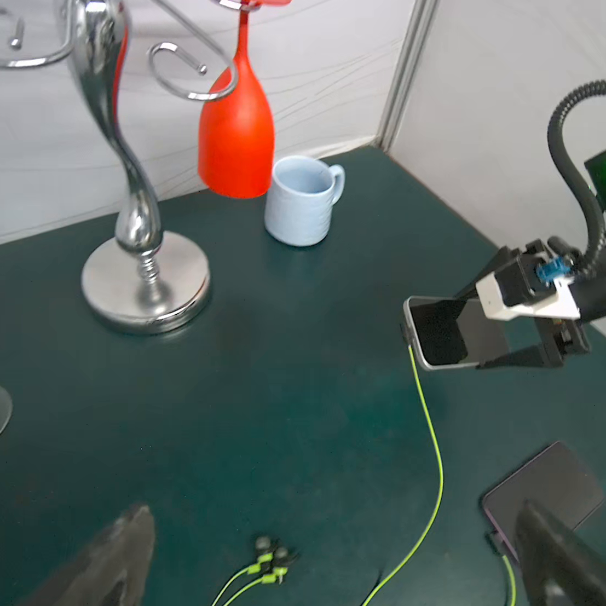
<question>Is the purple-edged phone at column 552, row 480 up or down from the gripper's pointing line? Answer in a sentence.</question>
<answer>In gripper coordinates, the vertical direction toward the purple-edged phone at column 552, row 480 is down.</answer>
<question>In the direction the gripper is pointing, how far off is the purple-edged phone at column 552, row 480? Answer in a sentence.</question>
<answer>The purple-edged phone at column 552, row 480 lies ahead of the gripper tips, along the gripper axis, by 9.2 in.</answer>
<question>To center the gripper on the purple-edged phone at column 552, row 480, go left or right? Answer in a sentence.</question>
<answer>In this image, the purple-edged phone at column 552, row 480 sits on the gripper's right.</answer>
